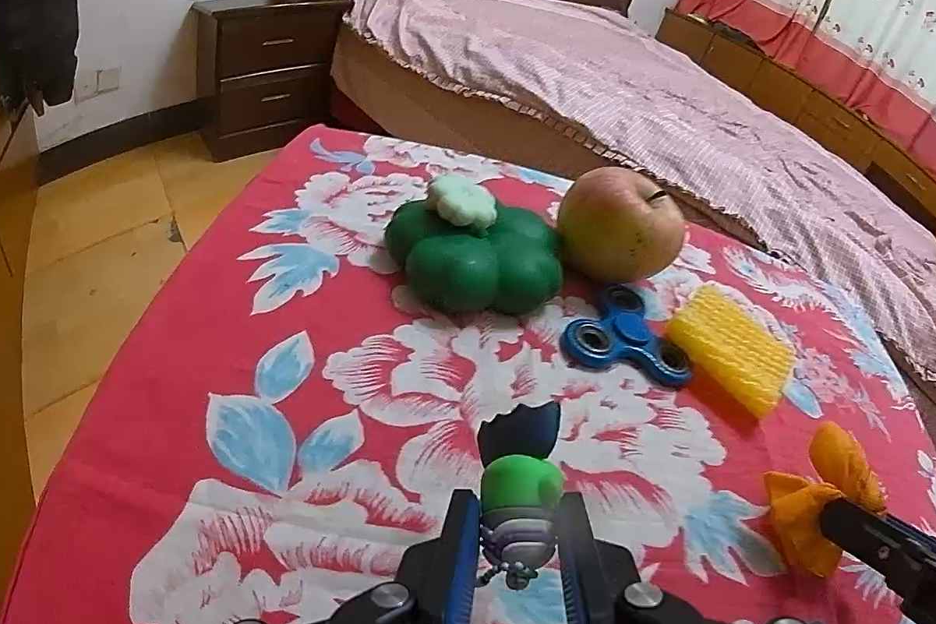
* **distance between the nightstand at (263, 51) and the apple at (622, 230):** 141 cm
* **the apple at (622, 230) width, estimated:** 7 cm
